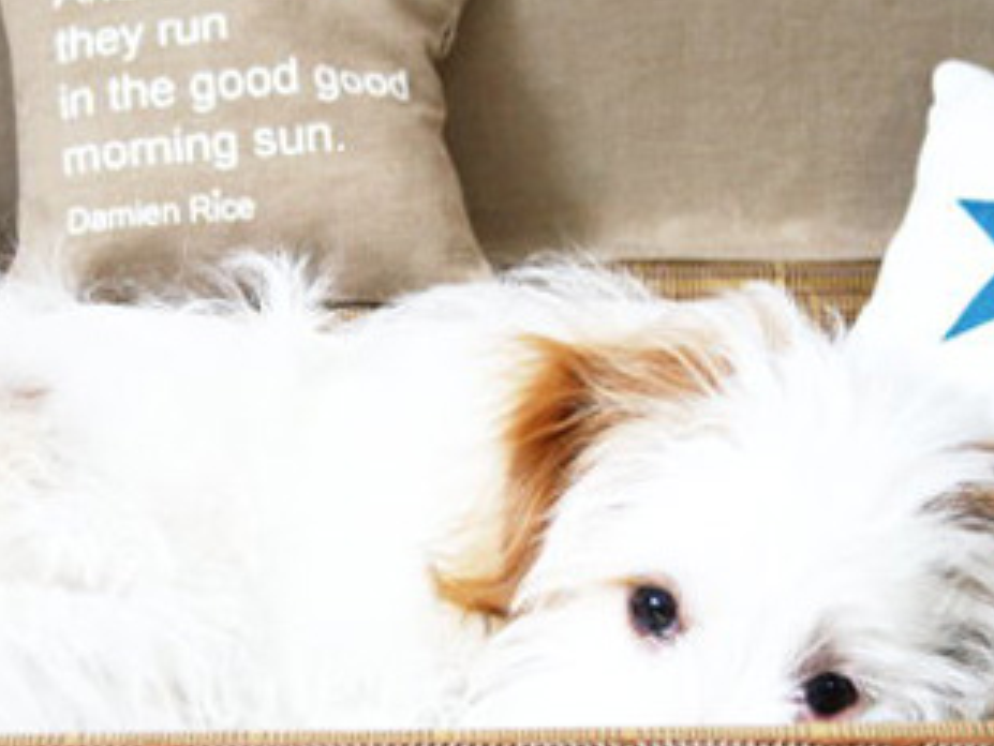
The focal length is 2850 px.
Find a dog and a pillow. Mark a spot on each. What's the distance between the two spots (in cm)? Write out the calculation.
Dog: pixel (320, 516), depth ≈ 83.6 cm
Pillow: pixel (236, 101), depth ≈ 98.2 cm
Offset in the image plane ≈ 14.4 cm
Depth offset = 98.2 − 83.6 = 14.6 cm
Total distance = √(offset in the image plane² + depth offset²) = √(14.4² + 14.6²) = 20.5 cm
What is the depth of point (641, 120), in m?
1.029
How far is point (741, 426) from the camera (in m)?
0.780
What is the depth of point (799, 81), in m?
1.022
